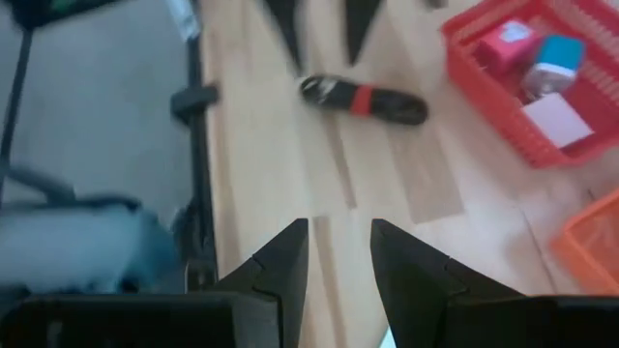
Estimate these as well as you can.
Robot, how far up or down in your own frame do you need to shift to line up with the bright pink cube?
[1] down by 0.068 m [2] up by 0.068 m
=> 2
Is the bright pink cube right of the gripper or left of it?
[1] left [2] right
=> 2
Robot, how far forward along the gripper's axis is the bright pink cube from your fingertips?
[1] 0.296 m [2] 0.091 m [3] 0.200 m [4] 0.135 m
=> 3
